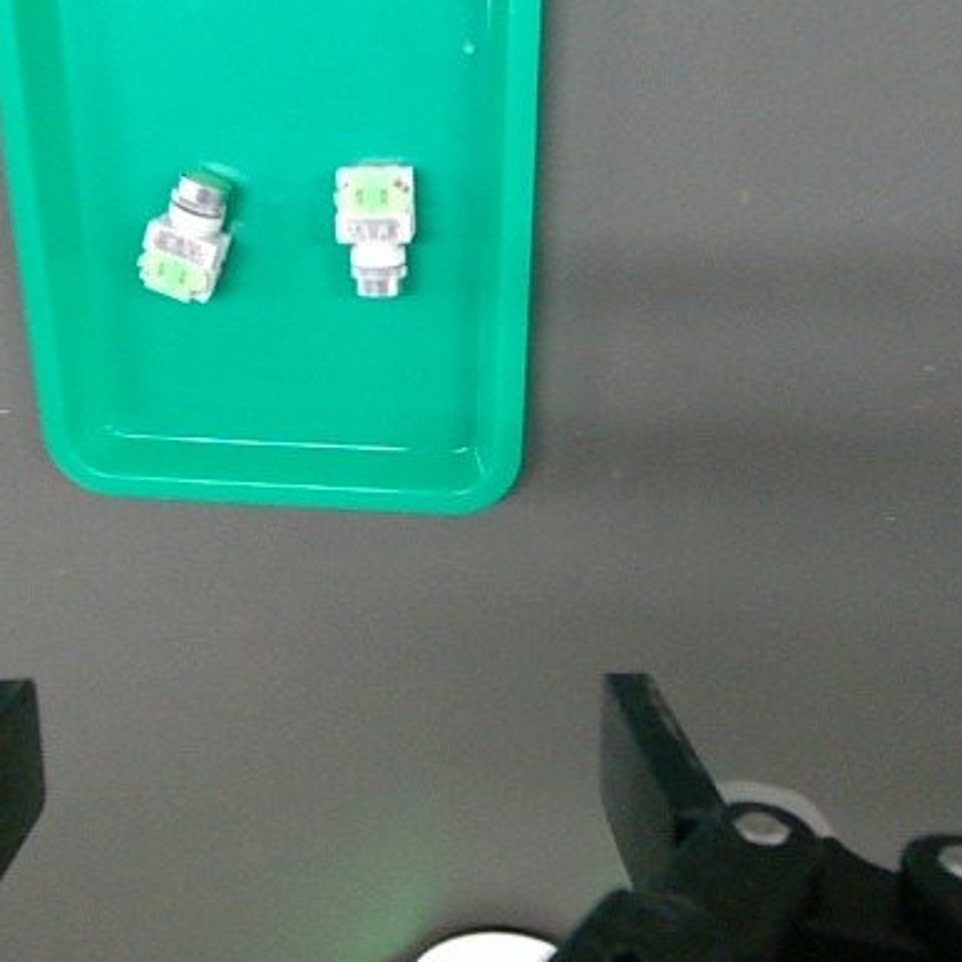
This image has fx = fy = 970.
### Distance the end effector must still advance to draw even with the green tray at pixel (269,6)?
32.5 cm

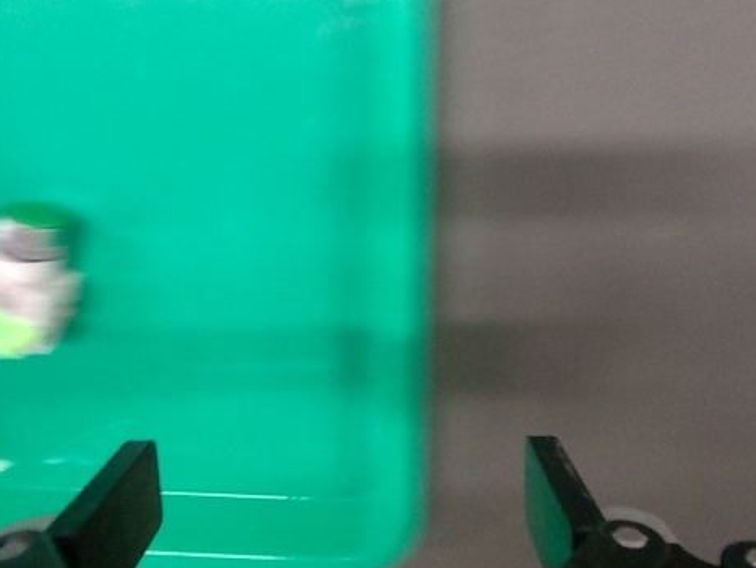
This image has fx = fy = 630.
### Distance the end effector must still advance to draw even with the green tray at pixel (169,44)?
10.1 cm

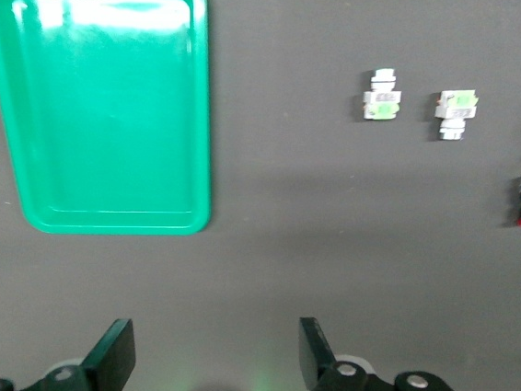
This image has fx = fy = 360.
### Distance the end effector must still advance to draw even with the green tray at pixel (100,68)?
32.1 cm

